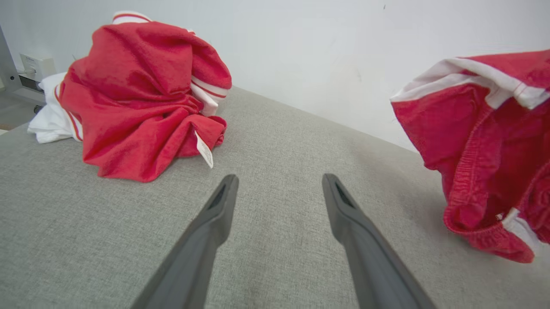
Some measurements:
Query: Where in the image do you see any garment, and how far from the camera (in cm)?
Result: 485,150, 18.0 cm
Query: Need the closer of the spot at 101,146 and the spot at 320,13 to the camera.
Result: The spot at 101,146.
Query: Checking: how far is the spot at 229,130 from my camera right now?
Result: Approx. 28.0 cm.
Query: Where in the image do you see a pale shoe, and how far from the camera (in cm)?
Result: Not in this picture.
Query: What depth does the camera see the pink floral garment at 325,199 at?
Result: Not visible.
